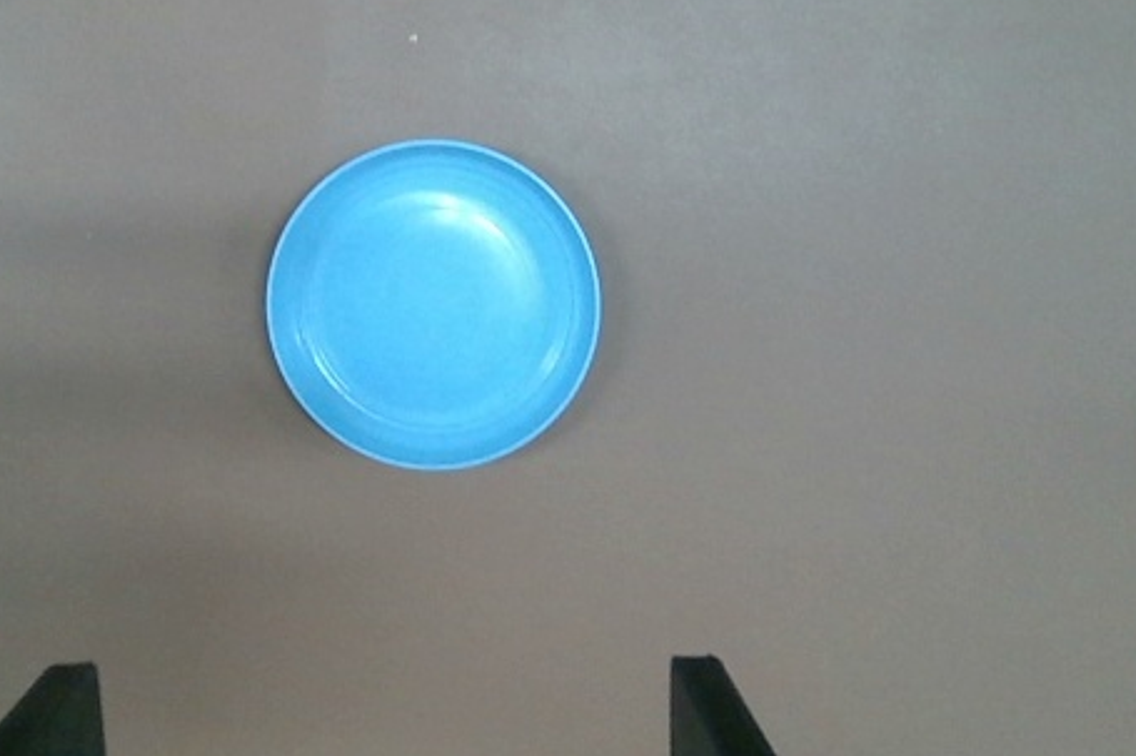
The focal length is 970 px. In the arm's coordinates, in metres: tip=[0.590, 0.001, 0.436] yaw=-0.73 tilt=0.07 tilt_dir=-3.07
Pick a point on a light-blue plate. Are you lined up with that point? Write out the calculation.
Light-blue plate: pixel (430, 280)
Going straight down, the gripper lands at: (461, 304)
Gap right in the picture ~ -0.018 m
Gap up in the picture ~ 0.014 m
Picture right, in the arm's axes = (cos(yaw), sin(yaw)) = (cos(-0.73), sin(-0.73)) = (0.745, -0.667)
Picture up, in the arm's axes = (-sin(yaw), cos(yaw)) = (0.667, 0.745)
Move = gap right * picture right + gap up * picture up = -0.018 * (0.745, -0.667) + 0.014 * (0.667, 0.745) = (-0.004, 0.022) m
Goal = tip + move = (0.590, 0.001) + (-0.004, 0.022) = (0.586, 0.023) m
Length of the move = sqrt((-0.004)**2 + 0.022**2) = 0.022 m
Lined up (within 0.02 m)? 0.022 >= 0.02, so no
